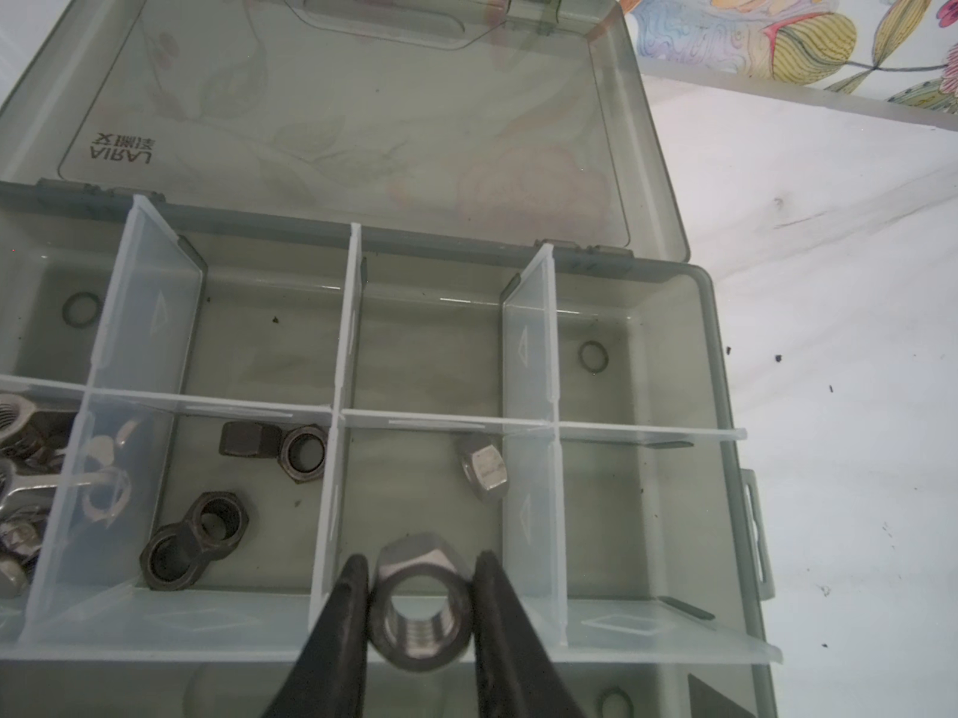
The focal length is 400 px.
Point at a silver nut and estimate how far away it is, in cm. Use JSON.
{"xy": [419, 644], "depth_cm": 6.7}
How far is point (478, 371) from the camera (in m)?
0.195
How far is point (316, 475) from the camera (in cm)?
16.3
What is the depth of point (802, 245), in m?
0.243
